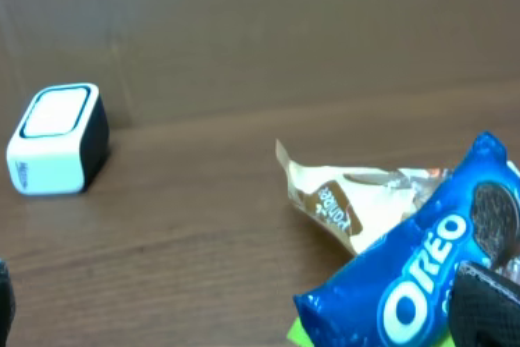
(1) What about the blue packet @ [376, 314], within 4 inches of the jaw tips?
Solution: no
